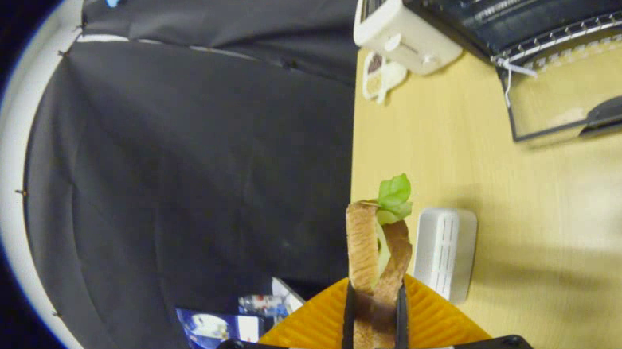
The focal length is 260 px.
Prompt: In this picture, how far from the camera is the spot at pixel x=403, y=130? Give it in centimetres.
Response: 45.7 cm.

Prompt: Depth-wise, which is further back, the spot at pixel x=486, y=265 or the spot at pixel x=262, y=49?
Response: The spot at pixel x=262, y=49.

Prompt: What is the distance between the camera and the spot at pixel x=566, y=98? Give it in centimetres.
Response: 17.1 cm.

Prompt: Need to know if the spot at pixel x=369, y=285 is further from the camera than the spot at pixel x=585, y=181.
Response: No.

